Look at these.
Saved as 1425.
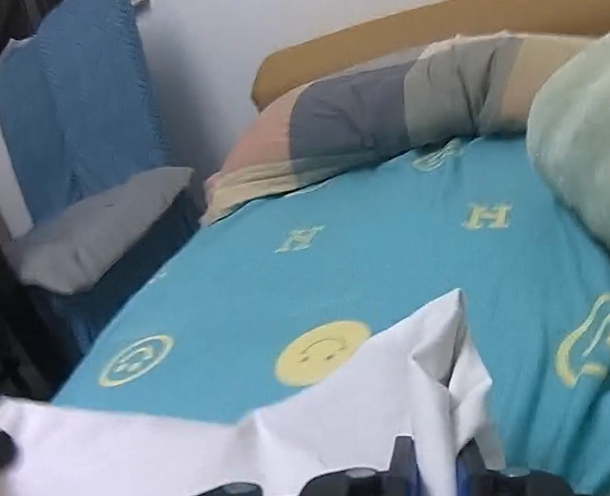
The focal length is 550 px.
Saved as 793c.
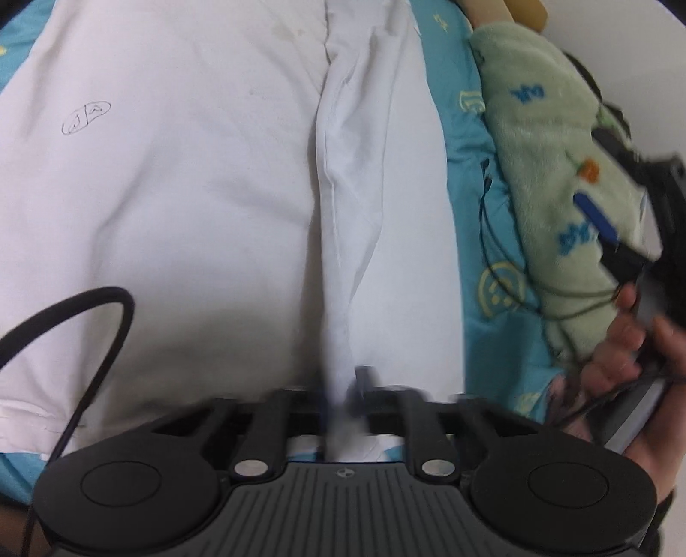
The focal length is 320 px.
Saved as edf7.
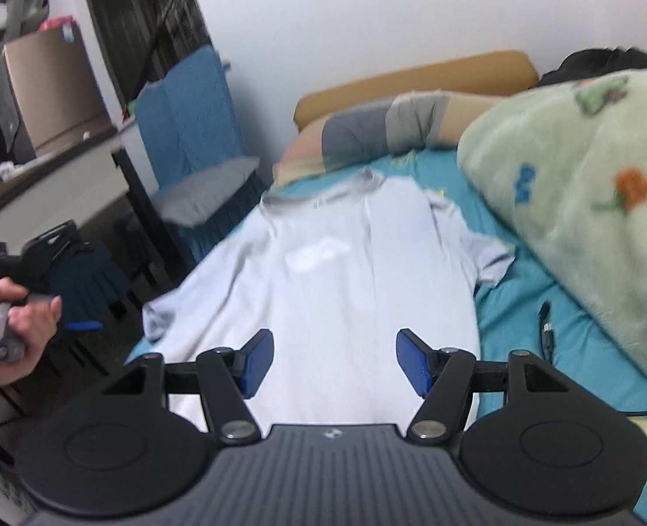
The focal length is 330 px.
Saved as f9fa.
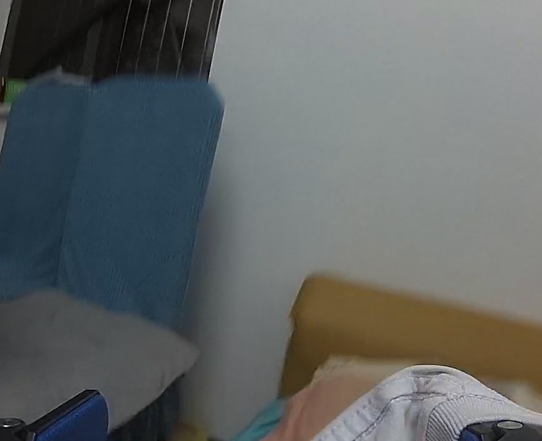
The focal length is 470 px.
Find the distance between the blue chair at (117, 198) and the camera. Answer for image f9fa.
86.8 centimetres
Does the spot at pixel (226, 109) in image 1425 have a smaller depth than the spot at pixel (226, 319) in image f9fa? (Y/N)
N
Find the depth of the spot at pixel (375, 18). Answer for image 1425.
106.6 centimetres
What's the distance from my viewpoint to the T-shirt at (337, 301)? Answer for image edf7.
35.5 centimetres
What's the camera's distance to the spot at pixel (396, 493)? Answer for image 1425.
9.4 centimetres
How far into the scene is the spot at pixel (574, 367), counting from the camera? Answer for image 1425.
27.1 centimetres
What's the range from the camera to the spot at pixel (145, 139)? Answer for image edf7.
143.7 centimetres
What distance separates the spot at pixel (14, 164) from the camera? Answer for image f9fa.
107.7 centimetres
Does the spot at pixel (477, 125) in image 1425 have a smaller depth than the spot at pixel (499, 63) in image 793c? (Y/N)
N
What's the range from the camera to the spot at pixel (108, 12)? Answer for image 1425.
108.7 centimetres
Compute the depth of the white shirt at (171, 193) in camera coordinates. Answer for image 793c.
12.5 centimetres
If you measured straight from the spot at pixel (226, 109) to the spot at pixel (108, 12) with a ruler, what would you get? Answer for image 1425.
38.1 centimetres
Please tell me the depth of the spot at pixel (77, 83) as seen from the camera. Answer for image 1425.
121.1 centimetres
